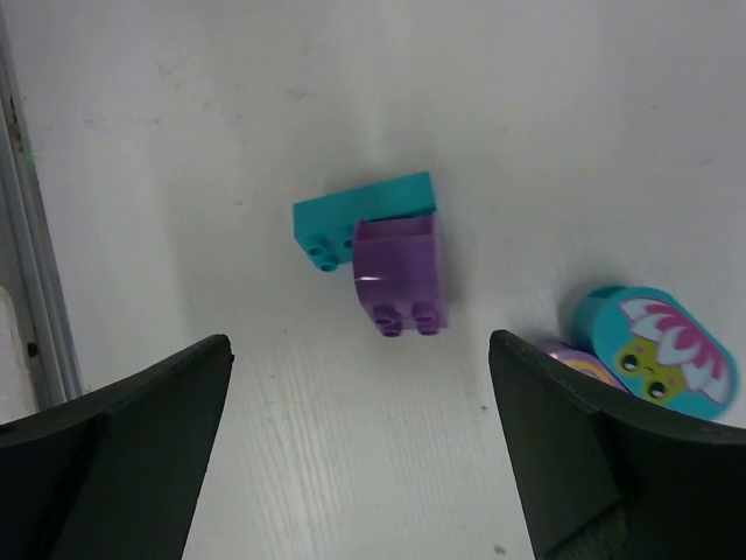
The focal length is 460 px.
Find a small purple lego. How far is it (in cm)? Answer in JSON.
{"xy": [394, 251], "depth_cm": 17.1}
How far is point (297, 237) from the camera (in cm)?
20.2
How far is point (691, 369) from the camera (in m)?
0.182
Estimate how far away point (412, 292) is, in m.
0.174
